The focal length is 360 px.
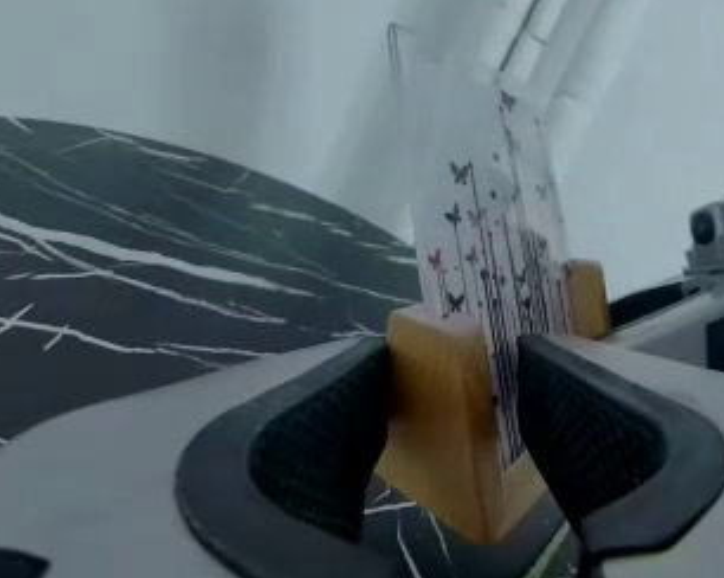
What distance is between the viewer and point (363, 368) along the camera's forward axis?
0.11m

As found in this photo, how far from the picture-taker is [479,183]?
10.9cm

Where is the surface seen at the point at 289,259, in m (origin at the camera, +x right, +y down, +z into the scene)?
(-0.073, -0.028, 0.373)

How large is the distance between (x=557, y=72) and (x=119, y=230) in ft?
2.10

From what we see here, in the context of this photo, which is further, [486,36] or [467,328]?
[486,36]

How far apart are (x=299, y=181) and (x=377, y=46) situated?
0.37 m

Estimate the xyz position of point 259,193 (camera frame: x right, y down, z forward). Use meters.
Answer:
(-0.136, -0.117, 0.456)

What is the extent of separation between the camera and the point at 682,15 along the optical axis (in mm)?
410

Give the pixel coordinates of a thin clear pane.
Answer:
(495, 226)

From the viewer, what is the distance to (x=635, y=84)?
53.2 cm

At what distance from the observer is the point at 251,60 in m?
0.51

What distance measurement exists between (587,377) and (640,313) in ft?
0.38

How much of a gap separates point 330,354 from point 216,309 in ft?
0.67

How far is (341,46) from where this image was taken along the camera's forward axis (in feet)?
2.03

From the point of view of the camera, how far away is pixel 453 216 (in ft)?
0.35

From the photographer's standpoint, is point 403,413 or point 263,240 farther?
point 263,240

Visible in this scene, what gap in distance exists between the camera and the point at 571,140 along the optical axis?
48.6 centimetres

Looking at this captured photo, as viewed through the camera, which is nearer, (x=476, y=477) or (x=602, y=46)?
(x=476, y=477)
